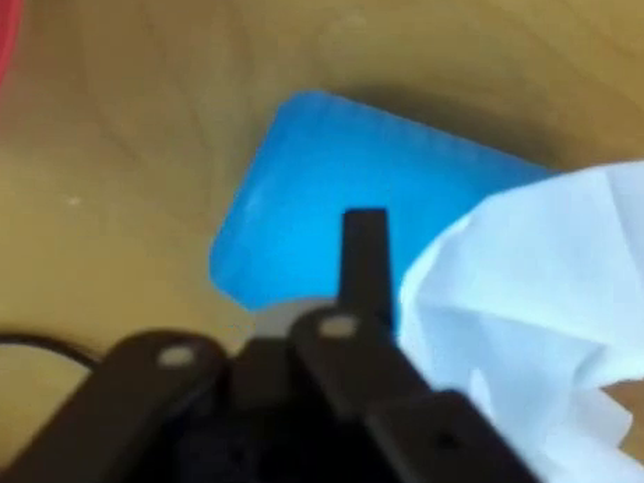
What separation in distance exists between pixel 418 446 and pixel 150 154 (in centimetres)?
20.8

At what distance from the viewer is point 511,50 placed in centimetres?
27.3

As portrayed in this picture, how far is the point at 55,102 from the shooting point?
28.2cm

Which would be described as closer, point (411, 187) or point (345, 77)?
point (411, 187)

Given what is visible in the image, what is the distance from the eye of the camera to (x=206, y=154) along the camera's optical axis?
0.954ft

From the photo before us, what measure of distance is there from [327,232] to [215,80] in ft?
0.195

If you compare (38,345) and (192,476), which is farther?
(38,345)

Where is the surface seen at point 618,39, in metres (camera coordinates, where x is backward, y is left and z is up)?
(-0.271, -0.080, 0.055)

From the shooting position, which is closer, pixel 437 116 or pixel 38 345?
pixel 437 116

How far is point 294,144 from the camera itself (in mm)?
250

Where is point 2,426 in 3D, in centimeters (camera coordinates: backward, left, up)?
(-34.6, 10.5, -6.0)

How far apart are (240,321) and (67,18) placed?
107 mm

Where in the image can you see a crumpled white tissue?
(611, 242)

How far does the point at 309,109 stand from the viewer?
10.01 inches

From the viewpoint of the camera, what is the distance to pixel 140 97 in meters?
0.281

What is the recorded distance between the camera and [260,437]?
0.118 meters

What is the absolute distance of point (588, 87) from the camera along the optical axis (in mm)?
279

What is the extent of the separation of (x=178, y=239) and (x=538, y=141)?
0.109 meters

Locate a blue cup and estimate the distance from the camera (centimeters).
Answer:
(359,177), 24.8 centimeters
